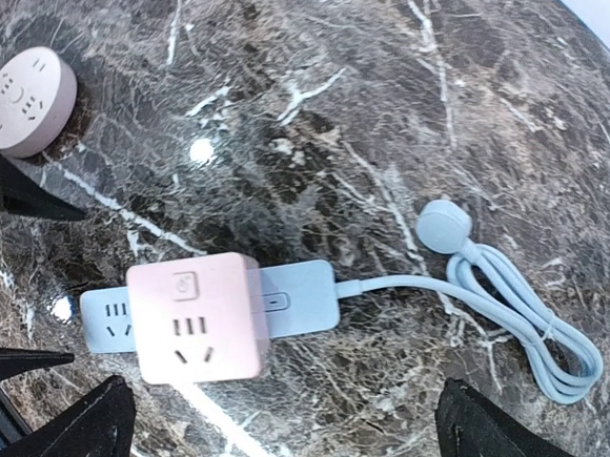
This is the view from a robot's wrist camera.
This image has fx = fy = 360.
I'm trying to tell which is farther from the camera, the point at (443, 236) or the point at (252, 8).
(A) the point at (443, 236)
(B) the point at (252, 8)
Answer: B
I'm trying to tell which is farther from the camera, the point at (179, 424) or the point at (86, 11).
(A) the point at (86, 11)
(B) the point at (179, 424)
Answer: A
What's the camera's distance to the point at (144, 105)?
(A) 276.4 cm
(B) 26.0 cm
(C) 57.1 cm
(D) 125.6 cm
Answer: B
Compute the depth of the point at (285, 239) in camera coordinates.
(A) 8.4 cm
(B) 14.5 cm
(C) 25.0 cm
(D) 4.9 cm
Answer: C
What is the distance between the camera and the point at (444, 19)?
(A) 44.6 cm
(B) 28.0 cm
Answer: B
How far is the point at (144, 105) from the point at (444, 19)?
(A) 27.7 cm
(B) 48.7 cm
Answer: A
